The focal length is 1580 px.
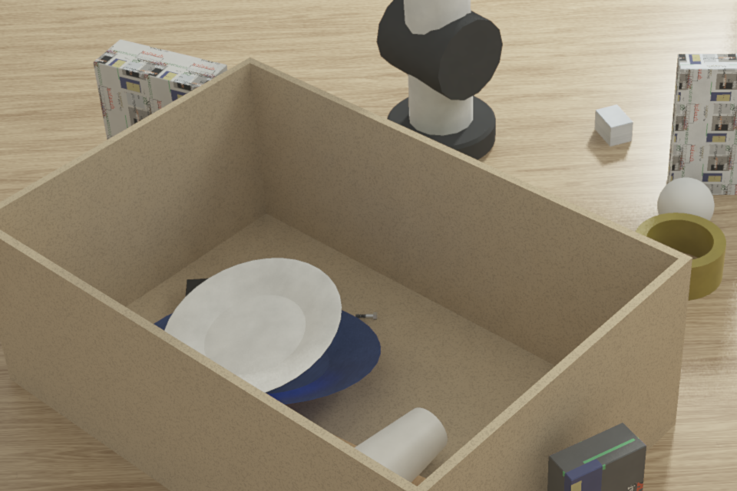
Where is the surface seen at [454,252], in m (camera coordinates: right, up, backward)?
(0.094, -0.008, -1.730)

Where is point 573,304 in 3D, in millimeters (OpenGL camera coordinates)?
(213, -61, -1635)

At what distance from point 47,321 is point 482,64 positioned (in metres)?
0.664

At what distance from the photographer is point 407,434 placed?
1546 millimetres

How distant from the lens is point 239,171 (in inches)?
73.97

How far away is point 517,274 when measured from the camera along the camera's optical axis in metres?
1.674

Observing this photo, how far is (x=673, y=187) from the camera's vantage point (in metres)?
1.852

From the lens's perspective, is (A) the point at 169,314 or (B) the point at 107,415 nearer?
(B) the point at 107,415

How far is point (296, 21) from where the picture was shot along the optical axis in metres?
2.327

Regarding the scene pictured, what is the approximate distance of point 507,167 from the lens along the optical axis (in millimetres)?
2008

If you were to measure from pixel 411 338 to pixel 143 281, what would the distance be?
1.061 feet

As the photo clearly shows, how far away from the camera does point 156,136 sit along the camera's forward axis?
1747mm

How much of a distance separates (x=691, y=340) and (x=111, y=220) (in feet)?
2.143

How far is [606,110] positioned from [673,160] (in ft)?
0.534

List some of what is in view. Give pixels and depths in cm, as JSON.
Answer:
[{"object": "block", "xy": [613, 125], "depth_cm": 201.9}]

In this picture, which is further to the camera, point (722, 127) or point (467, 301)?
point (722, 127)

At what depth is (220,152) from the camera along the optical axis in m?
1.840
